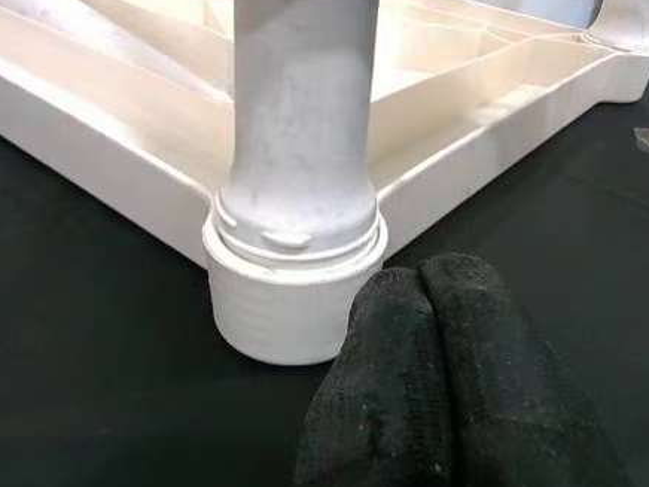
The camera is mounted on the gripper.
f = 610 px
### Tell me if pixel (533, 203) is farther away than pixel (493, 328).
yes

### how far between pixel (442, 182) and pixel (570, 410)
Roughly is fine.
Around 7 in.

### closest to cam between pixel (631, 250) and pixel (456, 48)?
Pixel (631, 250) sits closer.

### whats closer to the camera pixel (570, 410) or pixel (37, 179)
Pixel (570, 410), it seems.

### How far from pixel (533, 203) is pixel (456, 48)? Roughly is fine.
Around 6 in.

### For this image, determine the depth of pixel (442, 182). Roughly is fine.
The camera is 9 in from pixel (442, 182).

